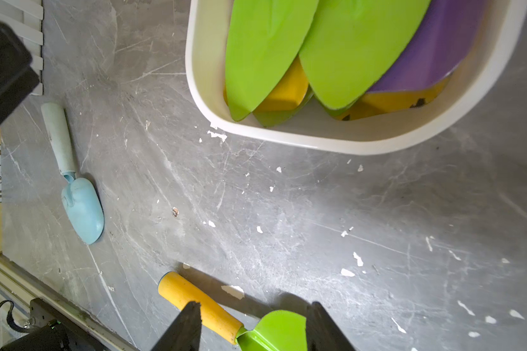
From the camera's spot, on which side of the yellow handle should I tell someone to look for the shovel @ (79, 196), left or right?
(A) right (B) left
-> B
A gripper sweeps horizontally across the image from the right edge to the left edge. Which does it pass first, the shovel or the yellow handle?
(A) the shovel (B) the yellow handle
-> B
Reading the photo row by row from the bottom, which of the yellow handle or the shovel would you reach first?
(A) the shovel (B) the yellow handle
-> B
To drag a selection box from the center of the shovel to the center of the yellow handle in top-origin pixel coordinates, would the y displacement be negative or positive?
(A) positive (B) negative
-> A
